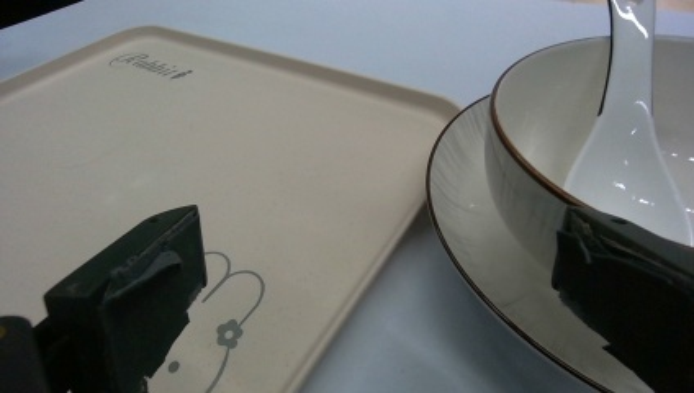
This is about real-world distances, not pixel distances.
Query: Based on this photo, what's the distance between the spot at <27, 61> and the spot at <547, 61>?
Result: Straight line: 478 mm.
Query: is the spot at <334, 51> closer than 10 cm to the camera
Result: No
